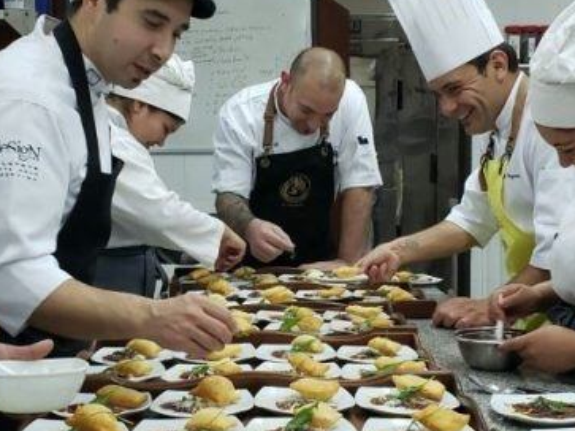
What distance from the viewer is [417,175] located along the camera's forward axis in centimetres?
686

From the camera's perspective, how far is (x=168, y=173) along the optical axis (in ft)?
18.6

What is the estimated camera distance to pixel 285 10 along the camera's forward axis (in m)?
5.51

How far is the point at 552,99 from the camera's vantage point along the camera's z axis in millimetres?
1914

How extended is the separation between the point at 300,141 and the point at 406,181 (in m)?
3.25

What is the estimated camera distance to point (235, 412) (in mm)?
1602

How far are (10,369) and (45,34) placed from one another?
0.81 m

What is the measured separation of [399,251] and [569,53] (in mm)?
1349

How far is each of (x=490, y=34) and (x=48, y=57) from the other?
136 cm

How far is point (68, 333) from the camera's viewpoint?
1.66 m

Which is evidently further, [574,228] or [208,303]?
[574,228]

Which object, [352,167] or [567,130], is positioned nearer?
[567,130]

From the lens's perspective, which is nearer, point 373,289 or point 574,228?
point 574,228

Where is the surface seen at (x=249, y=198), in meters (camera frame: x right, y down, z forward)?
(-0.16, -0.07, 3.77)

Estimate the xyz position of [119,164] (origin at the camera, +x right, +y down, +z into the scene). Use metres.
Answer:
(-0.37, -0.11, 2.00)

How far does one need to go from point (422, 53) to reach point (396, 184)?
4.22 metres

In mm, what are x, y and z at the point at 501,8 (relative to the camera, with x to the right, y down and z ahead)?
(1310, -1267, 5619)

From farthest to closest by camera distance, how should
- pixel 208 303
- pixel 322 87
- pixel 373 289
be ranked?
pixel 322 87
pixel 373 289
pixel 208 303

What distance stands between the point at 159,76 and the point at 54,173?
1.37 m

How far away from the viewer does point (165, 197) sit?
294 cm

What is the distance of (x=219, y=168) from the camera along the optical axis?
3.77 meters

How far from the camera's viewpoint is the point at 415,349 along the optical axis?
2.07 meters

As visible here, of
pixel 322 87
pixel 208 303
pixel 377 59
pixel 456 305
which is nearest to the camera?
pixel 208 303
